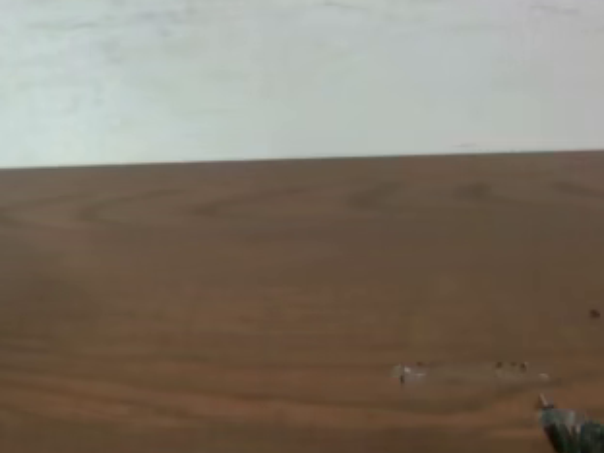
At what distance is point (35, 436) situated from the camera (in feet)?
1.028

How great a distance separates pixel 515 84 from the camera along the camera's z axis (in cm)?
55.5

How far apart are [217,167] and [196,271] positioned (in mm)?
178

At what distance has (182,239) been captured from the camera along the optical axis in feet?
1.601

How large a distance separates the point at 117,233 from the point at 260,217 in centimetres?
11.8

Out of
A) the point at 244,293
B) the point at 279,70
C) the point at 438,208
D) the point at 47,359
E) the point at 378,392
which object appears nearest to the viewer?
the point at 378,392

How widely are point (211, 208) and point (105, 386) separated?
21.7 cm

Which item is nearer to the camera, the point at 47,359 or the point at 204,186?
the point at 47,359

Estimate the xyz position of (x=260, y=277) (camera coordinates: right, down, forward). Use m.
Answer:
(-0.030, 0.036, 0.438)

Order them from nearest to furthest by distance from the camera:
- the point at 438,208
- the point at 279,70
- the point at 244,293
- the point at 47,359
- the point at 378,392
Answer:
the point at 378,392 < the point at 47,359 < the point at 244,293 < the point at 438,208 < the point at 279,70

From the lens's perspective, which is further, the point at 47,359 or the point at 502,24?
the point at 502,24

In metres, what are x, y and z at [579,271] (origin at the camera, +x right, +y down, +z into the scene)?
(0.182, 0.031, 0.433)

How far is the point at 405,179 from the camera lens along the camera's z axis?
56.3cm

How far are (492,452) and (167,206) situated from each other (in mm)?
338

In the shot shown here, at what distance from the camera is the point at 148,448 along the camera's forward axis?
1.005ft

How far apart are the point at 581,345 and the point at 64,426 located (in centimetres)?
29.1

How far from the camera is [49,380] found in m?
0.351

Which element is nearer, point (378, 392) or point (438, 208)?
point (378, 392)

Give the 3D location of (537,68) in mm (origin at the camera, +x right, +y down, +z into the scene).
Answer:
(193, -130, 549)

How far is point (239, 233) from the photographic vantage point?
1.620 feet

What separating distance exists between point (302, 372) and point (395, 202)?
21.6 cm

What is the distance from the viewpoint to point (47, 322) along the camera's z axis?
15.73 inches

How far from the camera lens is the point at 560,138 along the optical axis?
57.6cm
